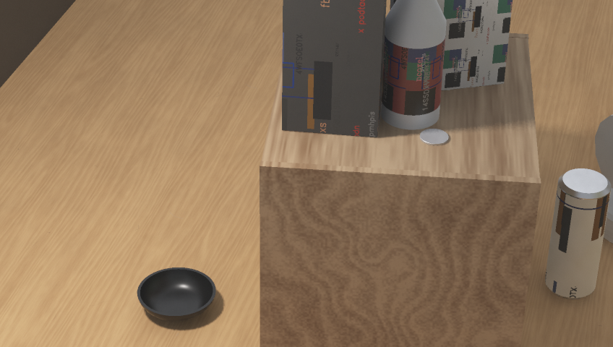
viewer distance to the can located at (x=577, y=233) ... 1.47 m
distance camera to the bowl located at (x=176, y=293) ... 1.51 m
distance camera to the coin located at (x=434, y=136) ... 1.30 m
est. distance the coin located at (x=434, y=136) to the bowl located at (x=176, y=293) ... 0.36 m
measured depth of the spot at (x=454, y=91) ... 1.37 m
nearer item, the spot at (x=98, y=236) vs the spot at (x=274, y=23) ... the spot at (x=98, y=236)
viewer distance to the spot at (x=272, y=346) ... 1.37 m
sensor-to-spot at (x=433, y=79) distance ... 1.29 m
